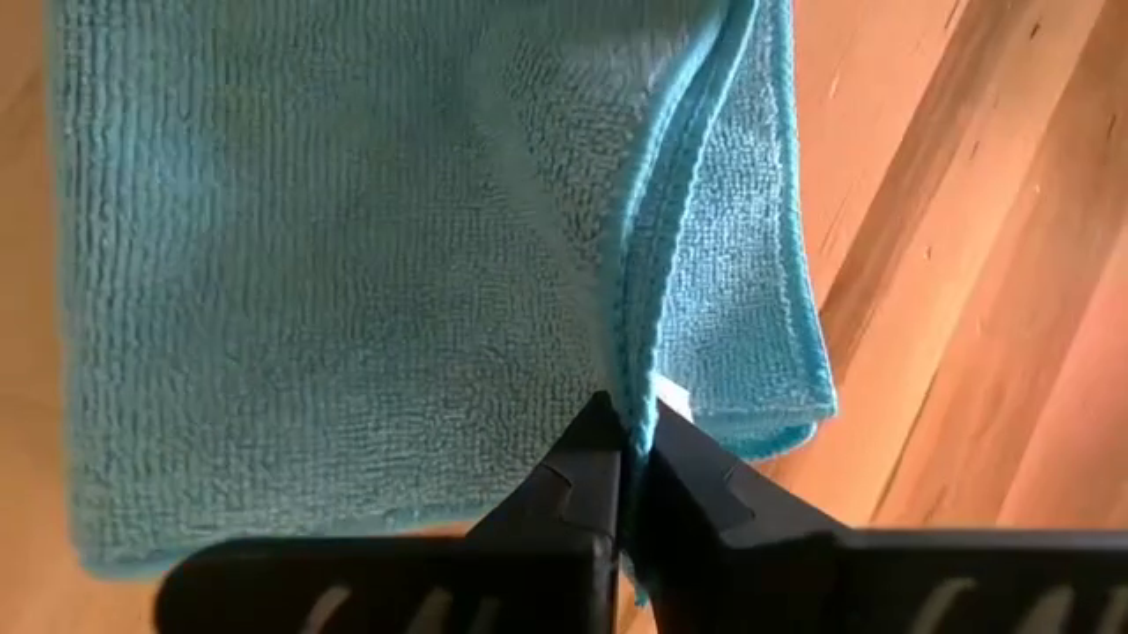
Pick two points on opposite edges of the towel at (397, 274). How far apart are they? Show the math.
Physical size ≈ 16.6 cm
Opposite edges: (61, 289), (803, 256)
Apparent size = √((803 − 61)² + (289 − 256)²) = 743 px
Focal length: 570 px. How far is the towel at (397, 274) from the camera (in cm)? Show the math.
Distance = focal length × physical size ÷ apparent size = 570 × 16.6 ÷ 743 = 12.7 cm
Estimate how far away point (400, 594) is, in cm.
3.5
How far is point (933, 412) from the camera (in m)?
0.170
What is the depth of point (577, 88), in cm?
13.1
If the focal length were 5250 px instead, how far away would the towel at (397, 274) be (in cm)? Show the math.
Distance = focal length × physical size ÷ apparent size = 5250 × 16.6 ÷ 743 = 117.3 cm
